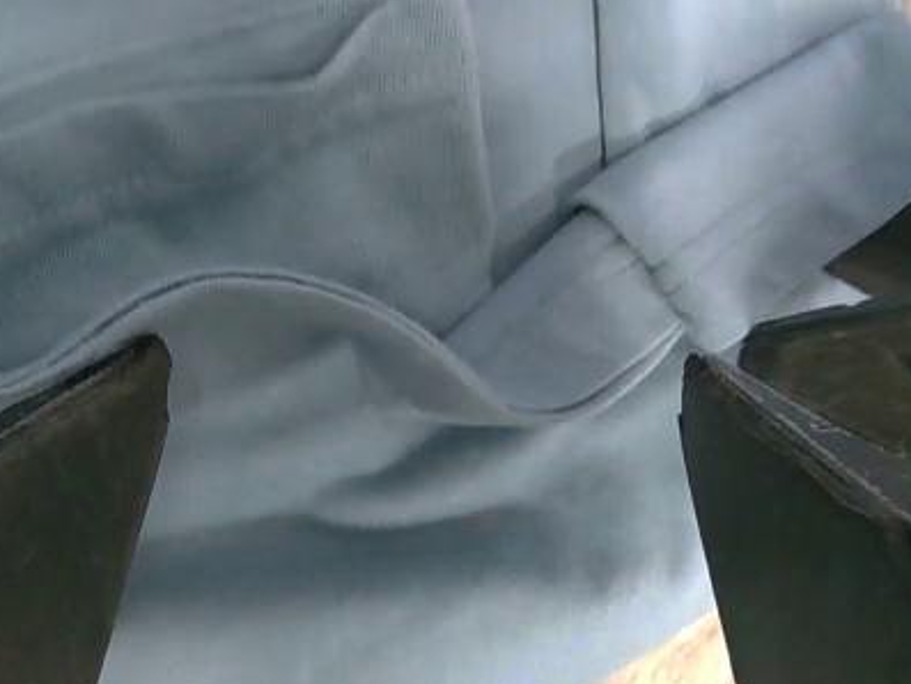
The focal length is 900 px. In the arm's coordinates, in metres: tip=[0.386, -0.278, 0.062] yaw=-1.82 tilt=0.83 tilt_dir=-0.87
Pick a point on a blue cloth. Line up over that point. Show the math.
Blue cloth: pixel (444, 63)
Spot straight below the gripper: (343, 320)
Gap right in the image ≈ 0.023 m
Gap up in the image ≈ 0.049 m
Image right, in the arm's axes = (cos(yaw), sin(yaw)) = (cos(-1.82), sin(-1.82)) = (-0.247, -0.969)
Image up, in the arm's axes = (-sin(yaw), cos(yaw)) = (0.969, -0.247)
Move = gap right × image right + gap up × image up = 0.023 × (-0.247, -0.969) + 0.049 × (0.969, -0.247) = (0.042, -0.034) m
Goal = tip + move = (0.386, -0.278) + (0.042, -0.034) = (0.428, -0.312) m
Length of the move = √(0.042² + (-0.034)²) = 0.054 m
Lined up before the move (within 0.02 m)? 0.054 ≥ 0.02, so no
